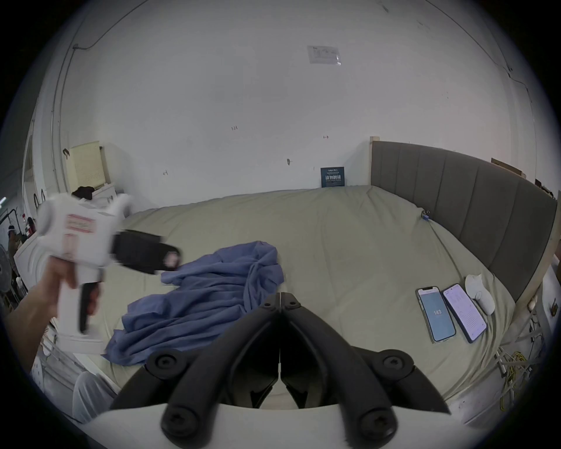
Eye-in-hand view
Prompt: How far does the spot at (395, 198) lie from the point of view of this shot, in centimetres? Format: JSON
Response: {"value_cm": 68.9}

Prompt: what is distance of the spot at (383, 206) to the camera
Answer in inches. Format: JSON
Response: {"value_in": 25.9}

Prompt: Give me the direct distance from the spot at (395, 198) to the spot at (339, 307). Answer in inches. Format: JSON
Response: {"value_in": 25.9}

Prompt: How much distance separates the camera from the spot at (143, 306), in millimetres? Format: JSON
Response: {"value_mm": 293}

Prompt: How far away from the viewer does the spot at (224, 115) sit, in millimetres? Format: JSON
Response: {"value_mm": 928}

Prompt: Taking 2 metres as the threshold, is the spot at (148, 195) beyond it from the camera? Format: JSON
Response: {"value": false}

